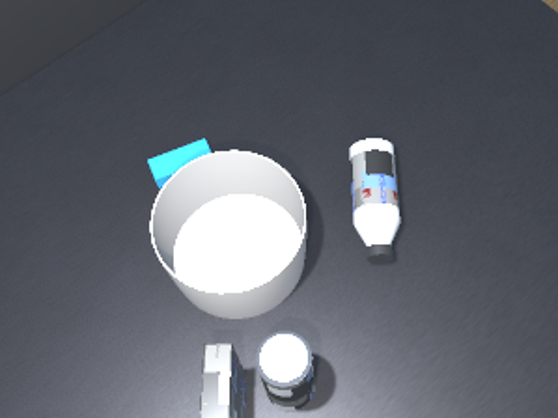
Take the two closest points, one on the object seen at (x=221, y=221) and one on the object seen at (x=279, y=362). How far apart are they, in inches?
2

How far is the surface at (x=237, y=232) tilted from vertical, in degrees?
90

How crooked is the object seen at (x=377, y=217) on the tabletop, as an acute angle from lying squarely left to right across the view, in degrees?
89

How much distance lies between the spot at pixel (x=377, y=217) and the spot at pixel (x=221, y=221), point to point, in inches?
8

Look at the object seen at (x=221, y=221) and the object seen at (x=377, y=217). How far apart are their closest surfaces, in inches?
2

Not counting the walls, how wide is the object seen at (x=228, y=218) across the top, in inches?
6

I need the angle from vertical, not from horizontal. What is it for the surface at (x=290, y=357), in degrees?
90

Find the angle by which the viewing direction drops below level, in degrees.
66

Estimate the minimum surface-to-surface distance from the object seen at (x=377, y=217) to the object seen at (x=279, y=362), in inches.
5

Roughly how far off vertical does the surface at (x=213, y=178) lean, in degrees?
3

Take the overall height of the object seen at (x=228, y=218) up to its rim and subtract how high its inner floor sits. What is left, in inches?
4

